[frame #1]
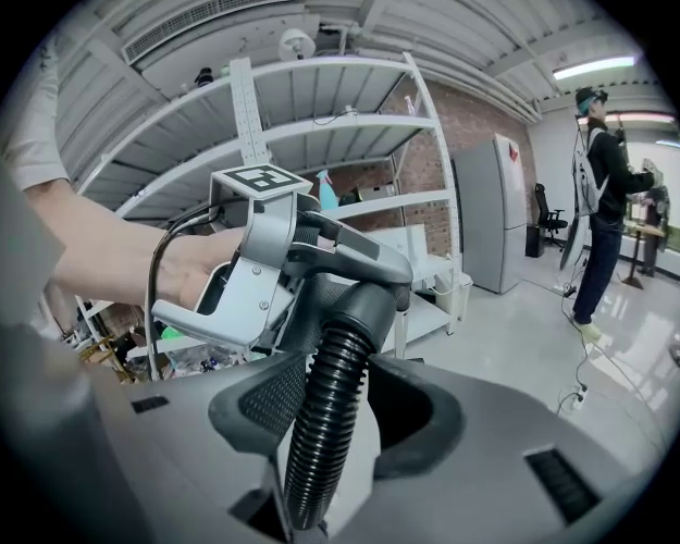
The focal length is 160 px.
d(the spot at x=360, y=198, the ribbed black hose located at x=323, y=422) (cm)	81.2
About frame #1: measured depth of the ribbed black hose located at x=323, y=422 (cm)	8.3
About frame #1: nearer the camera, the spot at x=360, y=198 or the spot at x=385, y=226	spot at x=360, y=198
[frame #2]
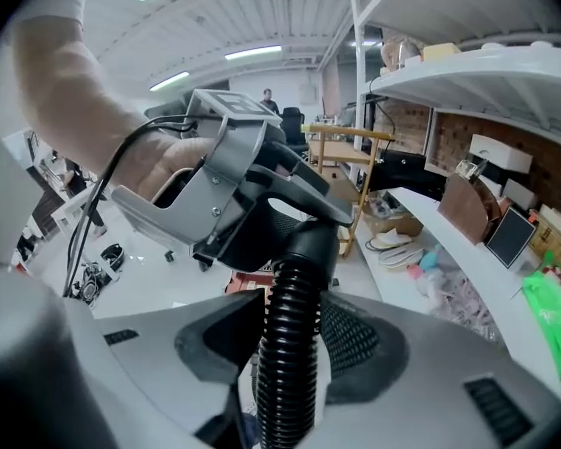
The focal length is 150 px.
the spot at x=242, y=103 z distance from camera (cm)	11.5
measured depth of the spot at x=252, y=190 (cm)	12.4
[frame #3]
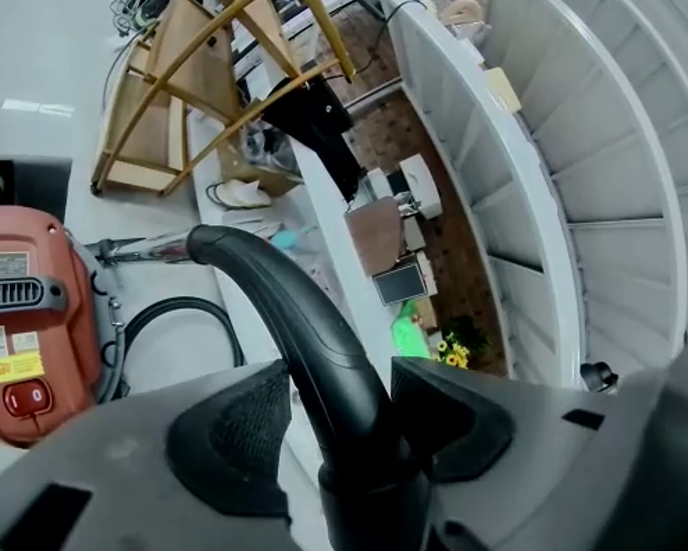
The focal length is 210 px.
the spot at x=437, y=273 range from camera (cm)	100.9
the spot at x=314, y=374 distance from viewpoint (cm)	8.4
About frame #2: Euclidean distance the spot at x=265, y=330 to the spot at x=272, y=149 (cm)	14.6
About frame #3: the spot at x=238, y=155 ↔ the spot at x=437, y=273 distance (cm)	100.5
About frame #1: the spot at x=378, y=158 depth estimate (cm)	118.4
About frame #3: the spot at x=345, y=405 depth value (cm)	8.0
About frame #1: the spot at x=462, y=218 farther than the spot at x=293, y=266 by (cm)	141.8
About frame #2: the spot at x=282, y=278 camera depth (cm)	10.9
